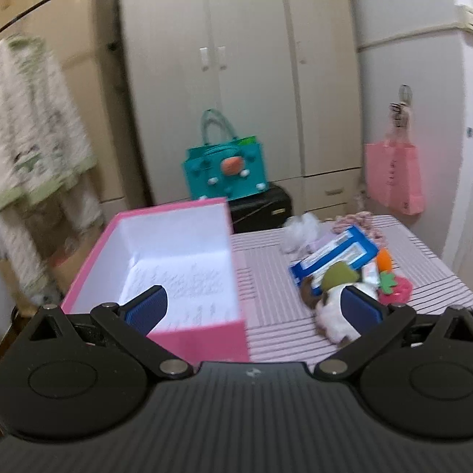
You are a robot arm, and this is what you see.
On the screen, to get to the pink box at (177, 247), which vertical direction does the teal bag at (203, 166) need to take? Answer: down
From the camera's viewpoint, does the teal bag at (203, 166) sit closer or farther than the pink box at (177, 247)? Answer: farther
Is the teal bag at (203, 166) broader than 70 centimetres? Yes or no? Answer: no
